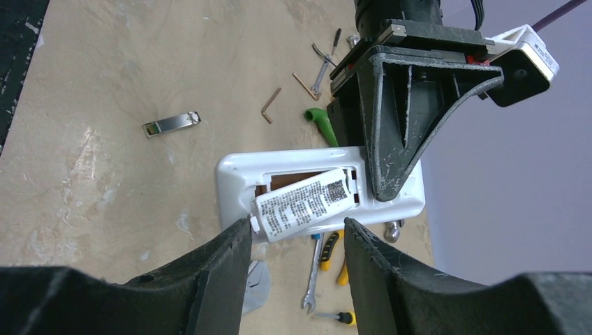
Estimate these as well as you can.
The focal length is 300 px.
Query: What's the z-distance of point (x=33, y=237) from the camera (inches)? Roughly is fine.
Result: Around 9 in.
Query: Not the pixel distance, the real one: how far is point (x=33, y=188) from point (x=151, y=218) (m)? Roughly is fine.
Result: Around 0.09 m, point to point.
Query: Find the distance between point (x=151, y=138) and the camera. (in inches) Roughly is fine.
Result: About 12 in from the camera.
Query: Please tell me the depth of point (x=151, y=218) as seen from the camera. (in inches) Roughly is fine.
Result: 11 in from the camera.
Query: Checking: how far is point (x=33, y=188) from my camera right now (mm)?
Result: I'd say 228 mm.
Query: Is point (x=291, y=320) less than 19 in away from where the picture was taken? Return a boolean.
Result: True
